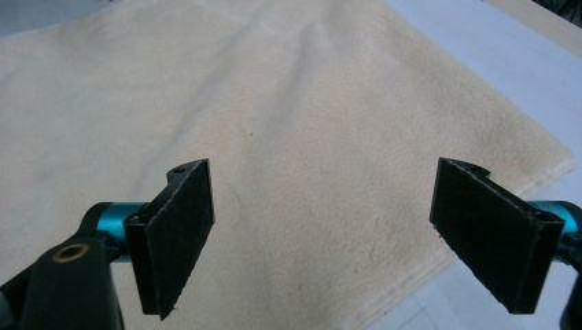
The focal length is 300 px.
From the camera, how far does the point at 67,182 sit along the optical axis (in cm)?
20.5

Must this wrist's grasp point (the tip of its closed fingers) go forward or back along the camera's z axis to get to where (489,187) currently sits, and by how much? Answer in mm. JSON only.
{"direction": "back", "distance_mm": 34}

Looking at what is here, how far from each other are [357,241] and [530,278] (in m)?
0.119

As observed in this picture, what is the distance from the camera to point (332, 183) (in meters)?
0.202

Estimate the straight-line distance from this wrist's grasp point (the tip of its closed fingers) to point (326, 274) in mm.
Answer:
84

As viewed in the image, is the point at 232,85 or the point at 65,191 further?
the point at 232,85

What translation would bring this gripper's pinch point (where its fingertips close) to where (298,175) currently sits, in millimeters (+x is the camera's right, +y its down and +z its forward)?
(-3, 1, 93)

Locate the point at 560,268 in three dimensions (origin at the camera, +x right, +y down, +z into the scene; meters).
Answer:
(0.159, 0.061, 0.175)

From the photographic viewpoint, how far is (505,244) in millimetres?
72

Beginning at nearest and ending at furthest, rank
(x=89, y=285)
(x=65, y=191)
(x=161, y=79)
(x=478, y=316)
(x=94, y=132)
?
(x=89, y=285) → (x=478, y=316) → (x=65, y=191) → (x=94, y=132) → (x=161, y=79)

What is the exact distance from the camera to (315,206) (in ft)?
0.637

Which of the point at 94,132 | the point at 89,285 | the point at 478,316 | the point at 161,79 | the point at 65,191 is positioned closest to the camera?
the point at 89,285

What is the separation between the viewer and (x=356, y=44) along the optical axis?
273mm

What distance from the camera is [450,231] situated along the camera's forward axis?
0.092m

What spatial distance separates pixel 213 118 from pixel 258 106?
37 mm

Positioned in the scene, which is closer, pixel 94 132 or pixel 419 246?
pixel 419 246

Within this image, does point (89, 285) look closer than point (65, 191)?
Yes

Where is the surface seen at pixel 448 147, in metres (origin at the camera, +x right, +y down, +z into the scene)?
(0.115, -0.012, 0.217)

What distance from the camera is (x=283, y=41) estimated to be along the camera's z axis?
0.909 ft

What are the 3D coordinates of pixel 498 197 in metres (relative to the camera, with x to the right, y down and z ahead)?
(0.052, 0.008, 0.074)

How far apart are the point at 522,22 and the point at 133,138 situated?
0.373 meters

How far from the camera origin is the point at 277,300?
0.166 m

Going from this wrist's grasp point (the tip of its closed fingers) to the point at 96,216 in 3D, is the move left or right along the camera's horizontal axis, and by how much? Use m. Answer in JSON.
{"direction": "left", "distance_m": 0.058}

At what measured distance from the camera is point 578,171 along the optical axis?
8.17 inches

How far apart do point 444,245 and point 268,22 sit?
248 millimetres

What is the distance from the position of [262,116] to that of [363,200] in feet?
0.324
